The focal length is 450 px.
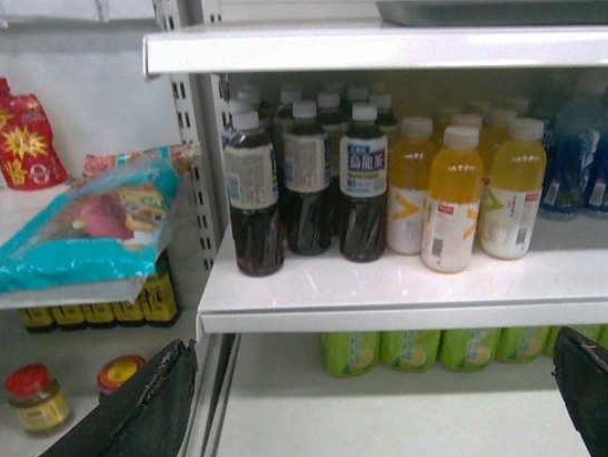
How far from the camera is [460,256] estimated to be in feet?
1.873

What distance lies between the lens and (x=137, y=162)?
747mm

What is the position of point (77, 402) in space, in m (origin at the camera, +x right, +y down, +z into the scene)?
(-0.383, 0.295, 0.758)

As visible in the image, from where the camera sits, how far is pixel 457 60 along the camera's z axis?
15.49 inches

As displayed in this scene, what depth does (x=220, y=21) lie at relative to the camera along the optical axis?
70.5 cm

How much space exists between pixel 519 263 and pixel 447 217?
14.6 cm

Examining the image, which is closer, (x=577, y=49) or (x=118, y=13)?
(x=577, y=49)

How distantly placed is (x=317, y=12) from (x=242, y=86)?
16.4 cm

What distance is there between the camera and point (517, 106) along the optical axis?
661mm

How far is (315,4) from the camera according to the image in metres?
0.706

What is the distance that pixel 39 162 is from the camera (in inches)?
30.37

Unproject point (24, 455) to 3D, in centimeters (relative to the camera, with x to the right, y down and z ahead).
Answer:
(-42.1, 34.3, 67.5)

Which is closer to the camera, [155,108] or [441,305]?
[441,305]

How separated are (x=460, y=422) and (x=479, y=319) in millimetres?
248

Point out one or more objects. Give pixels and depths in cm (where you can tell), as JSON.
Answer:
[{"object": "top shelf", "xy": [409, 49]}, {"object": "silver tray", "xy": [525, 11]}, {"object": "dark tea bottles", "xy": [304, 190], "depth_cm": 60.0}]

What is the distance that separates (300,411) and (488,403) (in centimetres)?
31.2

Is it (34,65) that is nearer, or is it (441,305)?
(441,305)

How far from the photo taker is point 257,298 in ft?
1.846
